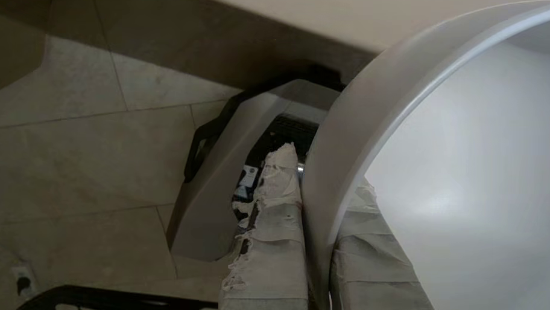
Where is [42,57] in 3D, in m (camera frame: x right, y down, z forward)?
(-0.603, -0.252, 1.038)

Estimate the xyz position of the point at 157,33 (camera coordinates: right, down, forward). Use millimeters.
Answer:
(-310, -318, 1065)

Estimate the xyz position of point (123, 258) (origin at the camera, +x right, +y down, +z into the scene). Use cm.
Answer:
(-54.3, 36.9, 138.4)

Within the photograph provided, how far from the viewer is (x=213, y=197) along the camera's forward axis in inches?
40.07

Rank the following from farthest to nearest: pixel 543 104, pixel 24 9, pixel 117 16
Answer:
pixel 117 16 → pixel 24 9 → pixel 543 104

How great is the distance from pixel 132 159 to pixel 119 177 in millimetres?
81

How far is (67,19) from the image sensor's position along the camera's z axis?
3.386ft

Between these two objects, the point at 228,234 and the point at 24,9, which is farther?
the point at 228,234

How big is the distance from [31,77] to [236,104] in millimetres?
597

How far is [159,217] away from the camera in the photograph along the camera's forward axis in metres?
1.317

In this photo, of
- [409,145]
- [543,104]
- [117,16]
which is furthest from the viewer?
[117,16]

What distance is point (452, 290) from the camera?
138mm

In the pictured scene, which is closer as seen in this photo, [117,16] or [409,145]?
[409,145]

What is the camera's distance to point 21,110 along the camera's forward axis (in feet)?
3.693

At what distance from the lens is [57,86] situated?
110.2cm

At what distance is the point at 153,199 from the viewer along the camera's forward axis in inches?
50.50

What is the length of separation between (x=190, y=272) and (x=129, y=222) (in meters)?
0.297

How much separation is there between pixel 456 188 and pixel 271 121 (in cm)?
78.8

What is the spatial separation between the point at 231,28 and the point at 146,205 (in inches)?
24.80

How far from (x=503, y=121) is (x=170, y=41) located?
1.049 meters

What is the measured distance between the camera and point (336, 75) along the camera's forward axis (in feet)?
3.719

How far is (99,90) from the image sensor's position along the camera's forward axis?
111.6 cm
